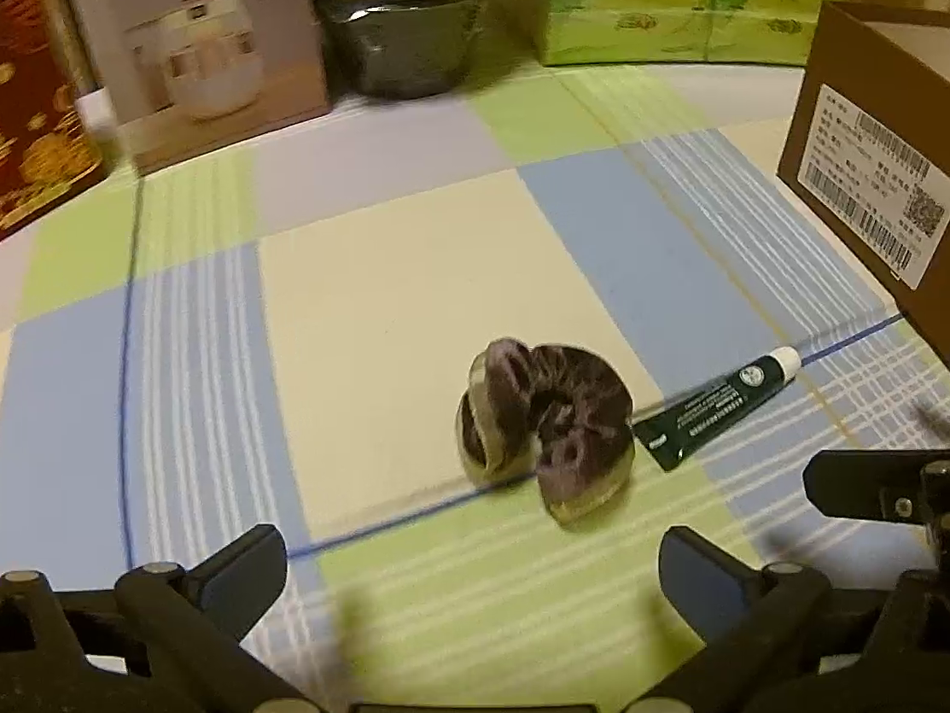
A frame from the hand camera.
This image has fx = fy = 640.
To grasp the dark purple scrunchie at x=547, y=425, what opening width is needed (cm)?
Approximately 6.0 cm.

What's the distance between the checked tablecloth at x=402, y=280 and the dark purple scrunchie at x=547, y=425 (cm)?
The distance is about 11.4 cm.

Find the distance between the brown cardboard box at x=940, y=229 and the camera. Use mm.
Approximately 235 mm.

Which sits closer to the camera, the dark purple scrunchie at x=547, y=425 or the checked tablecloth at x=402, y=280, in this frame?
That would be the dark purple scrunchie.

